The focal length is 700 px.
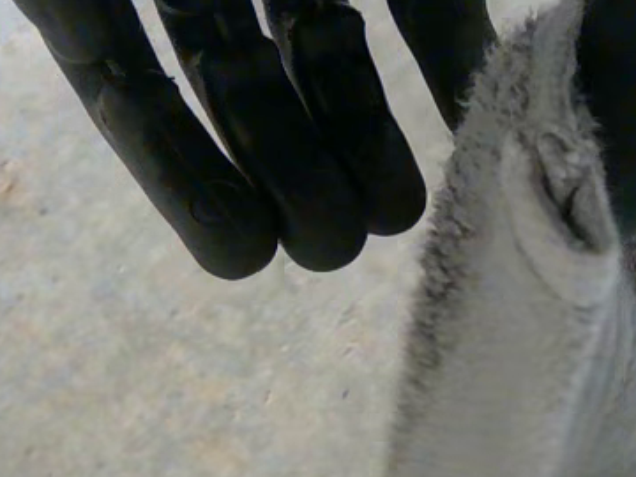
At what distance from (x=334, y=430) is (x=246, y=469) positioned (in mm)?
78

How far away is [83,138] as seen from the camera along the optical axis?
1.833 ft

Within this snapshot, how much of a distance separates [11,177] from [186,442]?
0.24 metres

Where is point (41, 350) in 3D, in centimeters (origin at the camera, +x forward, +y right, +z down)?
(54.3, -20.6, 8.5)

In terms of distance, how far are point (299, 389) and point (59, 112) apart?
285 mm

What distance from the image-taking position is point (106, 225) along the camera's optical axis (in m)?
0.56

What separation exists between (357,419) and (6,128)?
0.35 meters

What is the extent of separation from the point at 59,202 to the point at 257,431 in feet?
0.77

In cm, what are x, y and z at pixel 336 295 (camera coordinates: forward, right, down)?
(58.6, 1.7, 4.9)

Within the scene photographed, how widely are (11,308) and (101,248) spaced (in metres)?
0.08

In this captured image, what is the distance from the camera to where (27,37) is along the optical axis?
55.6 cm

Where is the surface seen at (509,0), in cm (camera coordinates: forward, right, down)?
(63.0, 17.6, -21.8)

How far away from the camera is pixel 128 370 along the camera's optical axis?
55.2 centimetres

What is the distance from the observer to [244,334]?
1.871ft

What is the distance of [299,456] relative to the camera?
57.1 cm

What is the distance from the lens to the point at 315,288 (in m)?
0.58

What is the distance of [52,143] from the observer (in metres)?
0.55

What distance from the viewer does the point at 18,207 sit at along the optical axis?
54.8 centimetres
